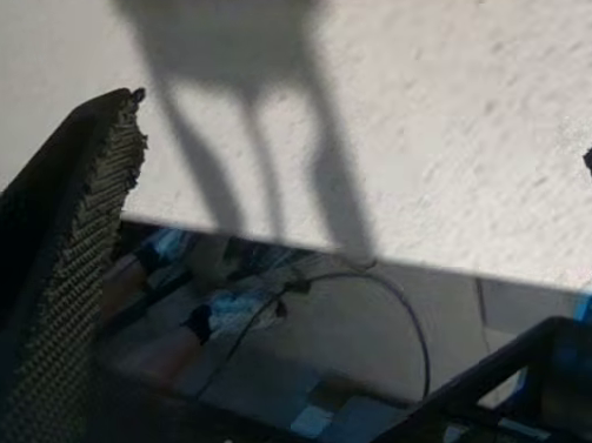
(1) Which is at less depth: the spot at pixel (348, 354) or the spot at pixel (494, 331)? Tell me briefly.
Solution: That would be the spot at pixel (494, 331).
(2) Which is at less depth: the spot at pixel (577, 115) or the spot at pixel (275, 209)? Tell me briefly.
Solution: That would be the spot at pixel (577, 115).
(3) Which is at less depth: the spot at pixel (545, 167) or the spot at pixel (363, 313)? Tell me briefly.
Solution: That would be the spot at pixel (545, 167).
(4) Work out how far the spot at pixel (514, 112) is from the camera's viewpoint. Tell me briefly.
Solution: About 271 mm.
